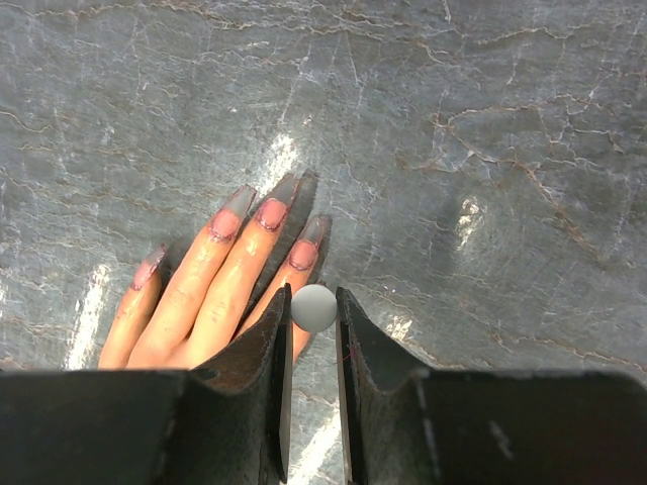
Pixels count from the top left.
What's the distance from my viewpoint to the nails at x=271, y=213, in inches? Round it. ~6 in.
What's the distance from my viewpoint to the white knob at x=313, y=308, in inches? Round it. ~6 in.
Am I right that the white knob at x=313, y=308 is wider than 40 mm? No.
